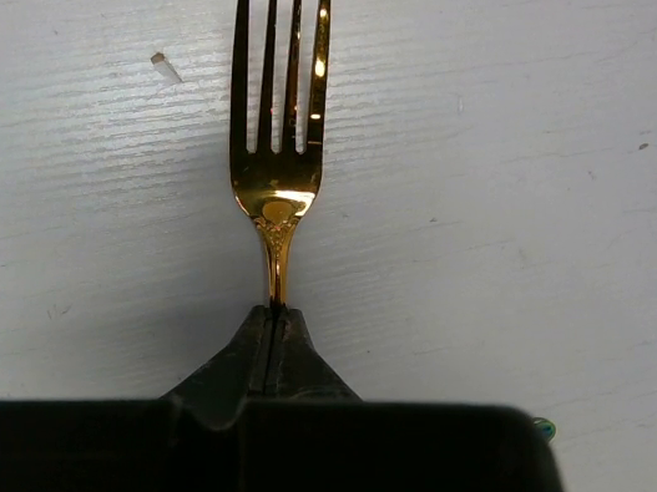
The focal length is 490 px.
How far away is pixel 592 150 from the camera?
16.0 centimetres

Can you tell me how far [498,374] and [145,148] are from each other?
0.134 metres

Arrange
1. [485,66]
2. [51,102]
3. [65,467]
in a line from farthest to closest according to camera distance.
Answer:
[485,66], [51,102], [65,467]

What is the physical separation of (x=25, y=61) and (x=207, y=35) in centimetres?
4.8

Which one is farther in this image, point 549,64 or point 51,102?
point 549,64

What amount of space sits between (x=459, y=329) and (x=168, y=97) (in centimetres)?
11.4

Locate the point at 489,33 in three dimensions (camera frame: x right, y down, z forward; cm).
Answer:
(4.6, -6.2, 14.7)

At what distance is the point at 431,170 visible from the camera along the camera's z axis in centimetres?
15.1

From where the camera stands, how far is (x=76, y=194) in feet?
0.430

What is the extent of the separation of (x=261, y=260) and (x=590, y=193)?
10.8cm

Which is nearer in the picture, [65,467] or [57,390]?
[65,467]

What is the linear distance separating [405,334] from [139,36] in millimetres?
117

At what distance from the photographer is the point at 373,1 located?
5.45 inches

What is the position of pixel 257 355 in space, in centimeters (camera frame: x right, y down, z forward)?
(-1.5, 2.3, 10.0)

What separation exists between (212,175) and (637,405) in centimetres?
17.1

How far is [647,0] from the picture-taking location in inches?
6.09

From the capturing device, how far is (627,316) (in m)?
0.175

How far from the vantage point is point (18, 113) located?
4.91 inches

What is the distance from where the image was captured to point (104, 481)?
0.030 metres

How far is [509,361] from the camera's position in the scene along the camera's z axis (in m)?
0.168

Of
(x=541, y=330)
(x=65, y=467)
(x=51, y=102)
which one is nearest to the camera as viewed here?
(x=65, y=467)

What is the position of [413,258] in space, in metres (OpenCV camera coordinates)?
(0.026, 0.004, 0.155)

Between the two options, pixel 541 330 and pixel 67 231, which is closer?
pixel 67 231
